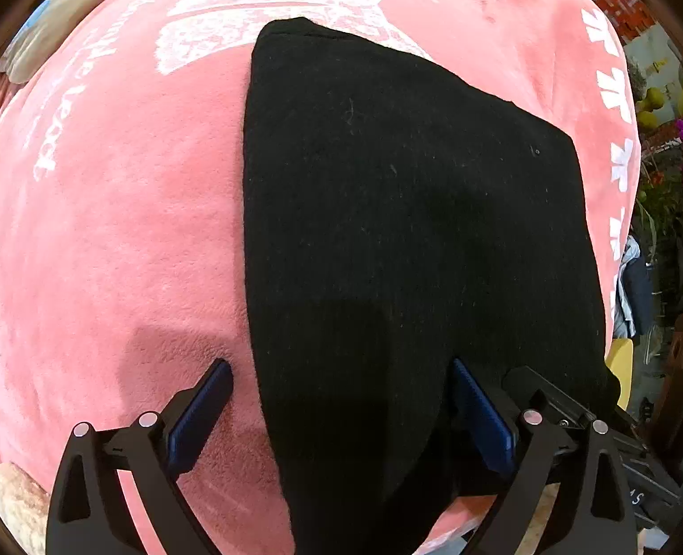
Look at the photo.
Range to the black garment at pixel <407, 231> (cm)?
11.5
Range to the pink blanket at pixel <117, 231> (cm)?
9.3
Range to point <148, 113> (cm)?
10.0
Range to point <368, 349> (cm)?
10.7
